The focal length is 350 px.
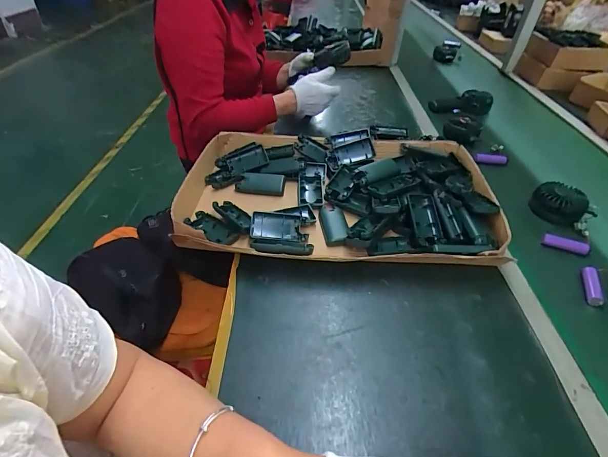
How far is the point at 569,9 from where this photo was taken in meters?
1.621

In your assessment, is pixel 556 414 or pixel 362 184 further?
pixel 362 184

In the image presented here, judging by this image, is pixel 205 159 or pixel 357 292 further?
pixel 205 159

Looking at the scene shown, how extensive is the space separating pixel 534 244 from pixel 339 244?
1.163ft

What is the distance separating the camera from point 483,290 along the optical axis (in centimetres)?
49.8

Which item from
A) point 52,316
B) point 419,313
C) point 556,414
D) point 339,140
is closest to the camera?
point 52,316

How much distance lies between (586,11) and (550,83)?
0.708 meters

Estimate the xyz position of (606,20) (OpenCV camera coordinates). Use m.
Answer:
(1.242, -0.853, 1.437)

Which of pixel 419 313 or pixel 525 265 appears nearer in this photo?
pixel 419 313

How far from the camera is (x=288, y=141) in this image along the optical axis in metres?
0.725

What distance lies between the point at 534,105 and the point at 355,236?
91.9 cm

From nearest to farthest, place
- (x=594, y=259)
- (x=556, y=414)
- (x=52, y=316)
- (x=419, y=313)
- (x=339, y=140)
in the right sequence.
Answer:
(x=52, y=316) < (x=556, y=414) < (x=419, y=313) < (x=594, y=259) < (x=339, y=140)

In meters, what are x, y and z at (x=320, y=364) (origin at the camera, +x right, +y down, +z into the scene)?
(0.019, 0.163, 0.419)

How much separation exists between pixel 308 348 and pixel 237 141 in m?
0.472

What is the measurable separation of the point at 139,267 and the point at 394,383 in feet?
1.607

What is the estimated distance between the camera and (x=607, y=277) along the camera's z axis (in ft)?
1.703

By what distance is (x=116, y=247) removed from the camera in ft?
2.274

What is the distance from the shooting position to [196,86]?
750 millimetres

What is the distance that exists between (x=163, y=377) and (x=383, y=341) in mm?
258

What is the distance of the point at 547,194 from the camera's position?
25.43 inches

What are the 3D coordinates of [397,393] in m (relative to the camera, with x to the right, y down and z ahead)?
(0.105, 0.186, 0.395)

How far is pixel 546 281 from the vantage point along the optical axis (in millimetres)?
561

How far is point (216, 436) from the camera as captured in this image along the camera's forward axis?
0.995ft
